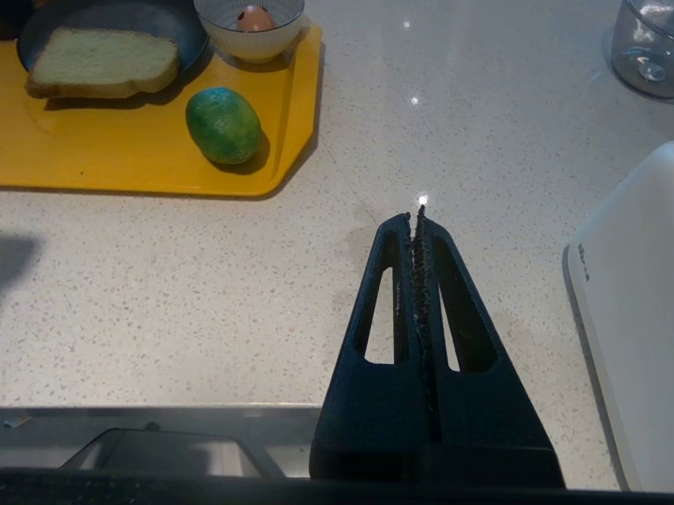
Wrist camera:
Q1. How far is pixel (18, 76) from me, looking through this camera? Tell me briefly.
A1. That's 50.7 cm.

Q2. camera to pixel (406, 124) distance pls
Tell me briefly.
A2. Pixel (406, 124) sits about 46.7 cm away.

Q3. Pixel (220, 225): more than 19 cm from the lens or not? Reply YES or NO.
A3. YES.

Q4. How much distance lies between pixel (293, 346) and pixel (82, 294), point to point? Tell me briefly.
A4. Looks like 17.6 cm.

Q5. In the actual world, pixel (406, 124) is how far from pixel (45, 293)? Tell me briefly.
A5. About 35.7 cm.

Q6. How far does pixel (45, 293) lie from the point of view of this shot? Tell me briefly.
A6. I'd say 37.7 cm.

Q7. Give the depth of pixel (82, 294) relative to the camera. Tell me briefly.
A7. I'd estimate 37.6 cm.

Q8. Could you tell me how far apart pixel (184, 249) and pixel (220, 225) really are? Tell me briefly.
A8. Around 3.6 cm, point to point.

